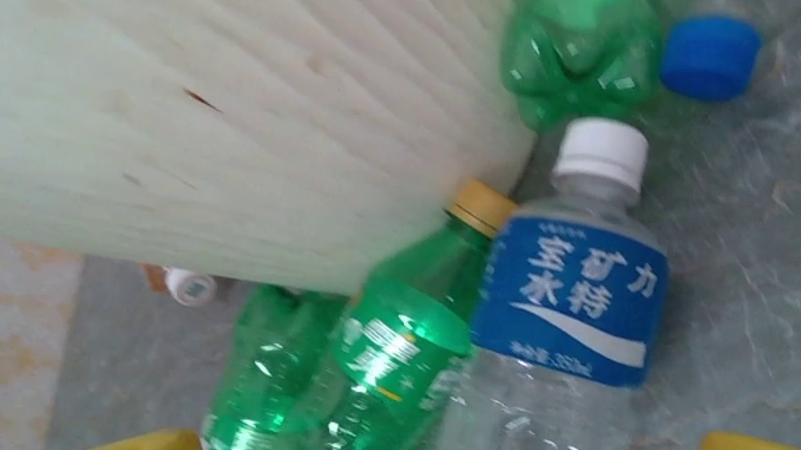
**I'm wondering whether the blue label at <573, 292> is less wide than 4.7 inches.**
Yes.

**which one is more distant the blue label at <573, 292> or the green bottle at <385, 380>
Reply in plain English.**
The green bottle lies farther out.

**Please give distance of the green bottle at <385, 380> from the blue label at <573, 292>. Reply in plain English.**
Estimated: 3.5 inches.

